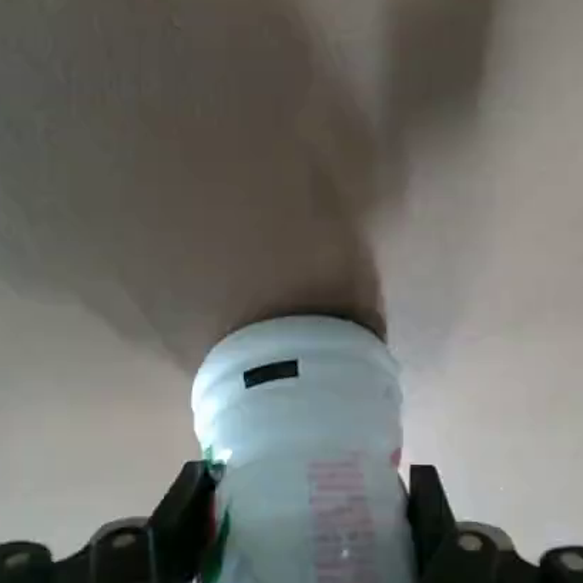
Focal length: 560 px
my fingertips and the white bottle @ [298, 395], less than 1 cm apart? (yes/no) no
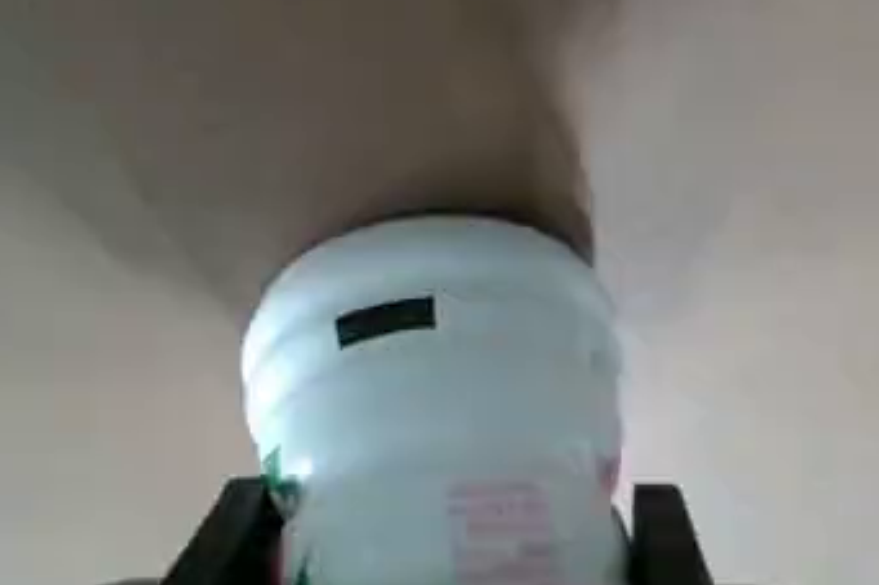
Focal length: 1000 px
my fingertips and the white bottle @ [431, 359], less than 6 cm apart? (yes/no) yes
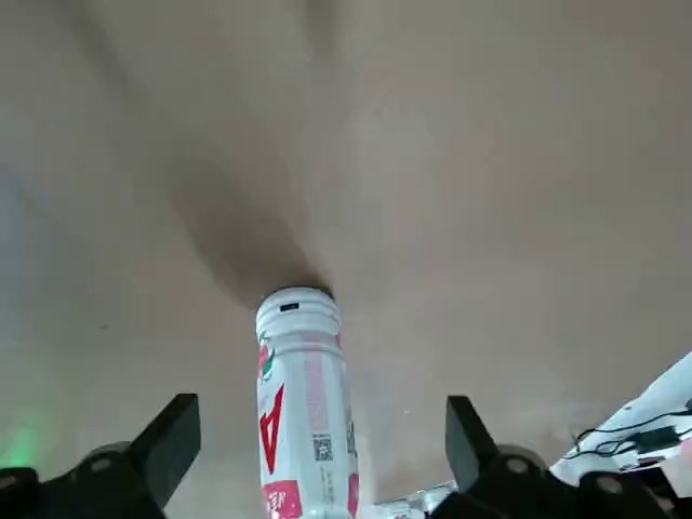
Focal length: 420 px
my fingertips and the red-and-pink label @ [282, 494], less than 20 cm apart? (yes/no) yes
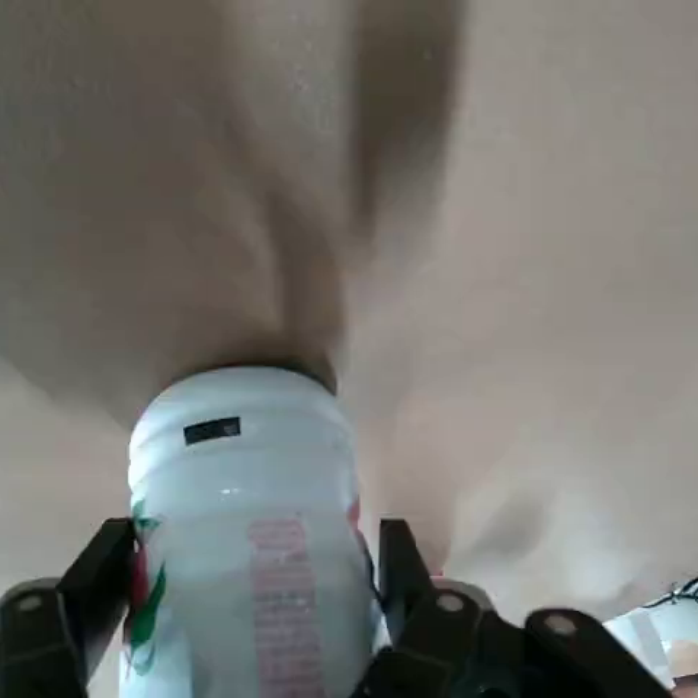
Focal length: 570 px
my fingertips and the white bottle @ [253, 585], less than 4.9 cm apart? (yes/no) yes
